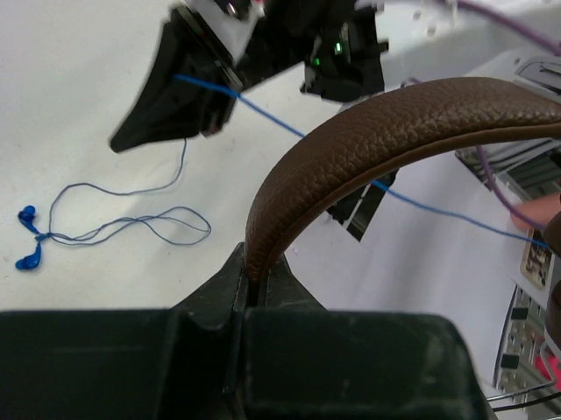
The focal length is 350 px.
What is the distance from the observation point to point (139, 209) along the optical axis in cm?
45.5

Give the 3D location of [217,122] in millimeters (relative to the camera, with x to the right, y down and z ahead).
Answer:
(-52, -84, 319)

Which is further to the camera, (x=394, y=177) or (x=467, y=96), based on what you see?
(x=394, y=177)

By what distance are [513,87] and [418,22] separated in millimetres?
274

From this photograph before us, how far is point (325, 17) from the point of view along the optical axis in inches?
11.22

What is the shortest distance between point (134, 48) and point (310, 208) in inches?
21.38

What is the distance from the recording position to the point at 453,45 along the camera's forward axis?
1.008ft

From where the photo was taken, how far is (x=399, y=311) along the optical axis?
594 millimetres

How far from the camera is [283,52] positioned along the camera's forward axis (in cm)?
31.1

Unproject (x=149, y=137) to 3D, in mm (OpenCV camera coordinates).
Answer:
(-111, -68, 307)

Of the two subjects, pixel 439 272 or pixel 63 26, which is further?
pixel 439 272

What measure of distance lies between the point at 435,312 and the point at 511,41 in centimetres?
47.6

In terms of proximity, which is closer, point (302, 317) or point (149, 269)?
point (302, 317)

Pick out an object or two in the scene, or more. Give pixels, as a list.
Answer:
- looped thin wire (131,223)
- thin blue cable (266,114)

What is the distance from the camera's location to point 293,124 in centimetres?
60.6

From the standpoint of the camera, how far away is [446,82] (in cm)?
8.8

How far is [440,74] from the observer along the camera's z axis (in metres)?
0.338

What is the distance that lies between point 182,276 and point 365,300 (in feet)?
0.984
